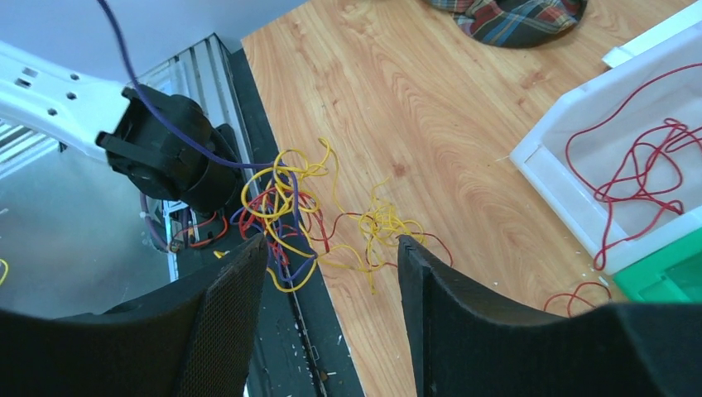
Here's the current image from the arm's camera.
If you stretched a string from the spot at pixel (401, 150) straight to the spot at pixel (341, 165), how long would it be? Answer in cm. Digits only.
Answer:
6.7
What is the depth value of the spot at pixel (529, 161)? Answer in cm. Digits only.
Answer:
29.6
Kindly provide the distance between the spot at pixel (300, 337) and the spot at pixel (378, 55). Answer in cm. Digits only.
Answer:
34.4
